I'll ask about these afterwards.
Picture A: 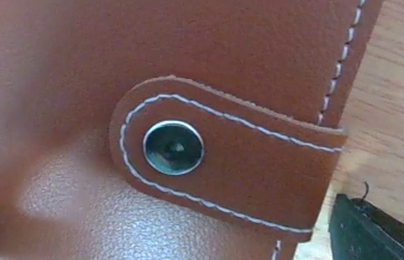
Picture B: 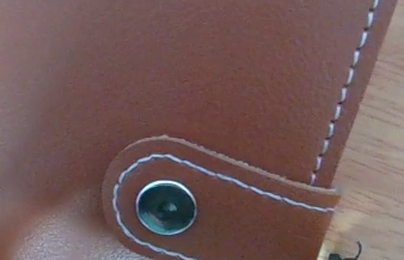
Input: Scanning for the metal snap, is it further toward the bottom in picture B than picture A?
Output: yes
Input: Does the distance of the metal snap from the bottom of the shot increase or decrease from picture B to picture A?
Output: increase
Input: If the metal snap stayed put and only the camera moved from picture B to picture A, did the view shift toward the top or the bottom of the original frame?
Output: the bottom
